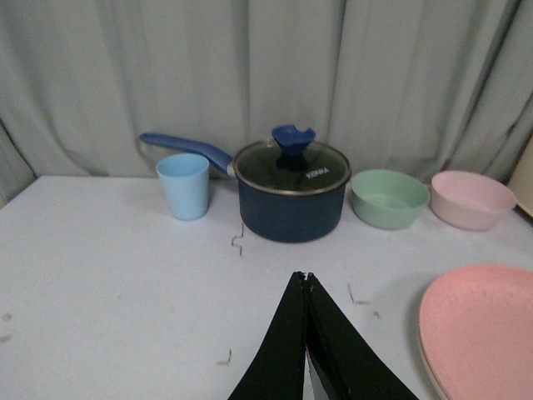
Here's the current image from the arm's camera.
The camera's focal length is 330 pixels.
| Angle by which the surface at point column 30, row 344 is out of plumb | 90° |
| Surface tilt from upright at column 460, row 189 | 34° |
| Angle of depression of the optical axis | 33° |
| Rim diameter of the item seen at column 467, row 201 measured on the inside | 11 cm |
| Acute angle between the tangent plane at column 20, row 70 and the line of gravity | 6° |
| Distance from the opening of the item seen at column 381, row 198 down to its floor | 4 cm |
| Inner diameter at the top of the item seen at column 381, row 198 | 11 cm |
